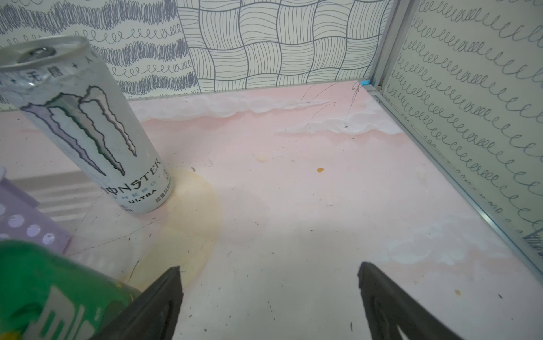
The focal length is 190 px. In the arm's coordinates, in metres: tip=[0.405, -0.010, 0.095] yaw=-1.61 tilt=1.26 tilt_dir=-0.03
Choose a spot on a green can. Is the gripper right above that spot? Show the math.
Green can: pixel (61, 300)
Going straight down, the gripper lands at: (271, 311)
Offset right in the picture ≈ -0.090 m
Offset up in the picture ≈ -0.013 m (as if seen from straight overhead; perspective puts the point's pixel above the landing spot)
Picture right, in the arm's axes = (cos(yaw), sin(yaw)) = (cos(-1.61), sin(-1.61)) = (-0.039, -0.999)
Picture up, in the arm's axes = (-sin(yaw), cos(yaw)) = (0.999, -0.039)
Move = offset right × picture right + offset up × picture up = -0.090 × (-0.039, -0.999) + (-0.013) × (0.999, -0.039) = (-0.009, 0.090) m
New position = tip + move = (0.405, -0.010) + (-0.009, 0.090) = (0.396, 0.080) m
Length of the move = √((-0.009)² + 0.090²) = 0.090 m
Lined up (within 0.02 m)? 0.090 ≥ 0.02, so no
